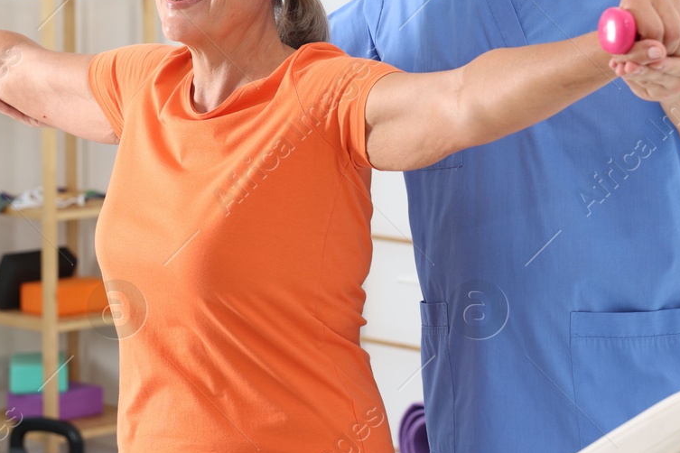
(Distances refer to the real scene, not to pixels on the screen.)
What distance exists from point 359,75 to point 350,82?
13 mm

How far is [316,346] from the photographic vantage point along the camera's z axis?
1463 millimetres

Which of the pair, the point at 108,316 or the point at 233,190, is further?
the point at 108,316

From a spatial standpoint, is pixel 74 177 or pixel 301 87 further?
pixel 74 177

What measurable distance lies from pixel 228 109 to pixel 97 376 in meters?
2.88

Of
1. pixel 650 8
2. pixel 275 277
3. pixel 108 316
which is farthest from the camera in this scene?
pixel 108 316

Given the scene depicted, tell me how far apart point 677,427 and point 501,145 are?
444 millimetres

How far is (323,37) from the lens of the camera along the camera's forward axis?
5.33ft

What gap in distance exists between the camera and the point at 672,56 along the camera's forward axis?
1.13m

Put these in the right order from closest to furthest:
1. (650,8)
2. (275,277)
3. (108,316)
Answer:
(650,8)
(275,277)
(108,316)

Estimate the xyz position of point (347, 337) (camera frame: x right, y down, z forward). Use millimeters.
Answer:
(7, 115, 1505)

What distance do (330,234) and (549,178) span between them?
302 millimetres

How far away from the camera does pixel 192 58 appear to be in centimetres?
163

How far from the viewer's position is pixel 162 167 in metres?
1.51

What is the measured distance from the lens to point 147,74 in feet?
5.45

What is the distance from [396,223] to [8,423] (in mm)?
1264

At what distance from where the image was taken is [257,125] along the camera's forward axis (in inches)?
57.3

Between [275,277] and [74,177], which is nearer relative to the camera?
[275,277]

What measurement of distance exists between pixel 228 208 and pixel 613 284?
466 millimetres

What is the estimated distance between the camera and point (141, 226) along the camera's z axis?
149 centimetres

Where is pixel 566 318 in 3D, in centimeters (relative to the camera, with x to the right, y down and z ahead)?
(25, 10, 164)

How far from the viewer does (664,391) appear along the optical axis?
5.38 ft

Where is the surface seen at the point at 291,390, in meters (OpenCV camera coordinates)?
(-0.05, 0.16, 1.44)
